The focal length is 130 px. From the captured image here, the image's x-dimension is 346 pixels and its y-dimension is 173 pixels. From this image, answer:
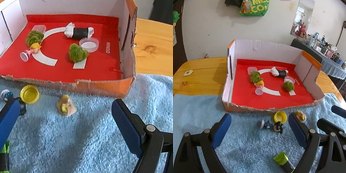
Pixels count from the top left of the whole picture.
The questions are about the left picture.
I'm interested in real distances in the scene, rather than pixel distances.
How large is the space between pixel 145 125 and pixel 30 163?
0.505 feet

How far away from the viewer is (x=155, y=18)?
3.491 feet

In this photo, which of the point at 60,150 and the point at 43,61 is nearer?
the point at 60,150

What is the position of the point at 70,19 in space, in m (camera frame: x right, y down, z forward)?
(-0.038, -0.172, 0.310)

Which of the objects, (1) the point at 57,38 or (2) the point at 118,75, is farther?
(1) the point at 57,38

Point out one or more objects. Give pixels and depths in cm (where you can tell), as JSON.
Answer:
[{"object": "pastel toy", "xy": [68, 108], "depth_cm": 18.4}, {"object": "figurine", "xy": [7, 96]}]

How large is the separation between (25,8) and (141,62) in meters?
0.326

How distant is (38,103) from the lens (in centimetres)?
20.1

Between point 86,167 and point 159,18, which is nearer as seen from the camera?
point 86,167

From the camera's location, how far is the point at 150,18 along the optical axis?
1144 millimetres

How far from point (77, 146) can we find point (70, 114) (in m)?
0.047

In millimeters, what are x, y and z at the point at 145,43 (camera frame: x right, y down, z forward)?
(148, -99, 293)

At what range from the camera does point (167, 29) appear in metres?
0.334

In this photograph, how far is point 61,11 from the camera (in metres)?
0.296

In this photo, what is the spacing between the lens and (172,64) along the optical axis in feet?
0.842

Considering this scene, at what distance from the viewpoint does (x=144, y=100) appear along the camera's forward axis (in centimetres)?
19.9

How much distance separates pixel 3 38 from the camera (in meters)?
0.256

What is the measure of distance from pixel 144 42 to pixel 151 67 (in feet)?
0.262
